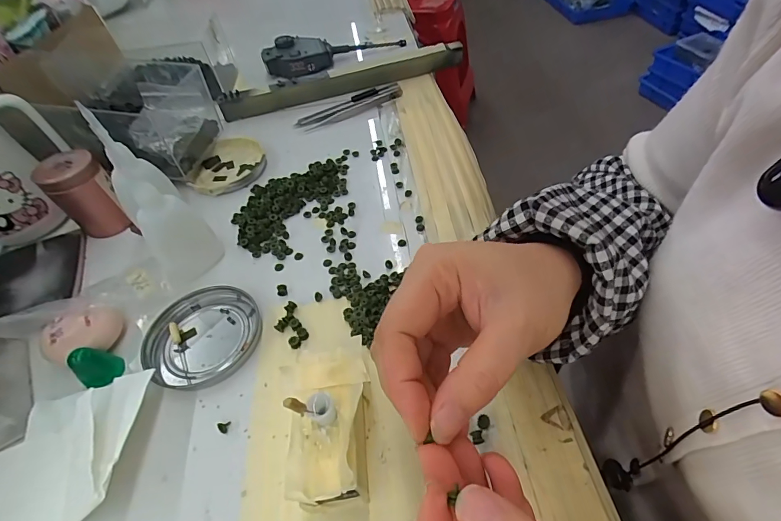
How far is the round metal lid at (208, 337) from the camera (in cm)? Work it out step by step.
Opposite edges: (142, 339), (259, 339)
Actual size: about 8.4 cm
Size in pixels = 259 - 142 = 117 px
Focal length: about 410 px
Depth = focal length * actual size / size in pixels = 410 * 8.4 / 117 = 29.4 cm
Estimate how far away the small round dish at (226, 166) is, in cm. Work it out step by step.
Opposite edges: (195, 170), (264, 170)
Actual size: about 7.0 cm
Size in pixels = 264 - 195 = 69 px
Depth = focal length * actual size / size in pixels = 410 * 7.0 / 69 = 41.6 cm
